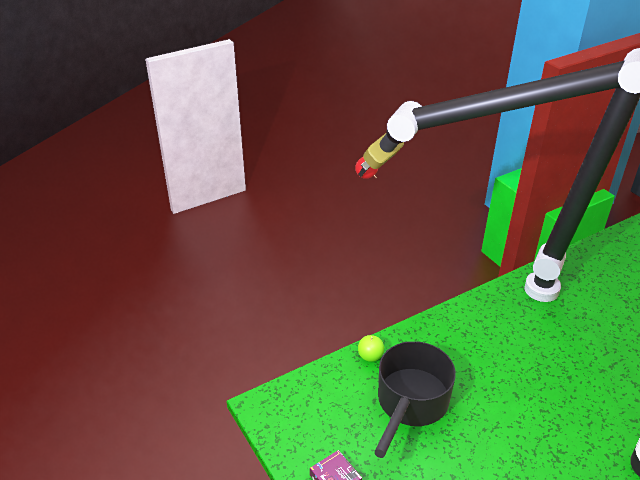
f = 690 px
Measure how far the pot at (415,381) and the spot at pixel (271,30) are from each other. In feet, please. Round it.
~14 ft
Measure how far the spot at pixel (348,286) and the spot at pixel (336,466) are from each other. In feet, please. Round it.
~5 ft
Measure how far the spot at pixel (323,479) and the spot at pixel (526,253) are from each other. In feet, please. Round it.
~6 ft
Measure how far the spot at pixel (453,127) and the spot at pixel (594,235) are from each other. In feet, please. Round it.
~7 ft
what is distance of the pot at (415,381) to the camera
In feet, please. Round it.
~5 ft
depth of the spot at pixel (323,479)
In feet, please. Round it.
~5 ft
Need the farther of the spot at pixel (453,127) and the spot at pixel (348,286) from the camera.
the spot at pixel (453,127)
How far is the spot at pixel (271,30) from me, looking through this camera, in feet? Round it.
~17 ft
